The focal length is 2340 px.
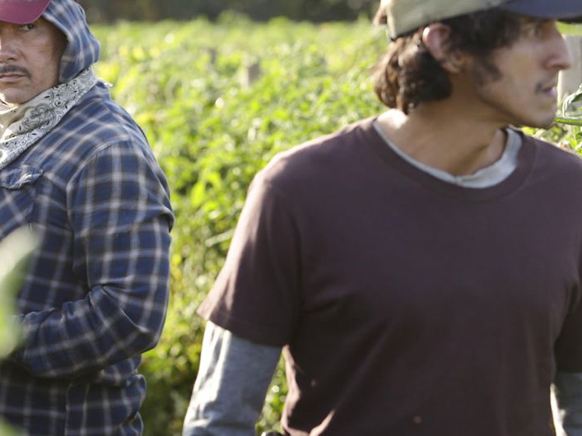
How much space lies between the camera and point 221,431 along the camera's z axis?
3.82m

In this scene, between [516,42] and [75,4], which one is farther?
[75,4]

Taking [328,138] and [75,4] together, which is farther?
[75,4]

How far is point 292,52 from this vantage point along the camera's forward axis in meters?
13.5

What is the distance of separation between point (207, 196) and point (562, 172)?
18.1ft

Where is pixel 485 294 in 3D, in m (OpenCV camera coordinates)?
(0.31, 0.12, 3.73)

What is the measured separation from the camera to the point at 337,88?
9.37 meters

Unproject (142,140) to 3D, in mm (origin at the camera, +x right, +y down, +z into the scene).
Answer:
(-336, -176, 5289)

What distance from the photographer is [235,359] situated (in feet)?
12.5

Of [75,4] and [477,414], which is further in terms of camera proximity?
[75,4]

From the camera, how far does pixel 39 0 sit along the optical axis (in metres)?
5.38

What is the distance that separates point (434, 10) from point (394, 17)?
0.42 feet

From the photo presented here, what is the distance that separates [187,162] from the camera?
10151 millimetres

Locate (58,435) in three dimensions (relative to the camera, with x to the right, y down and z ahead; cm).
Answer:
(-51, 47, 511)

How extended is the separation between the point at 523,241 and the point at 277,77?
22.0 feet

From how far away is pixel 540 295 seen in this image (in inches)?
150

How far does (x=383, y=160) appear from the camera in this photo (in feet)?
12.5

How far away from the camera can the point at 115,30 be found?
32.4 metres

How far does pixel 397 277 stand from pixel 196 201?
5.64m

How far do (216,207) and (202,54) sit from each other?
5.97 metres

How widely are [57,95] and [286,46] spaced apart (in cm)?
885
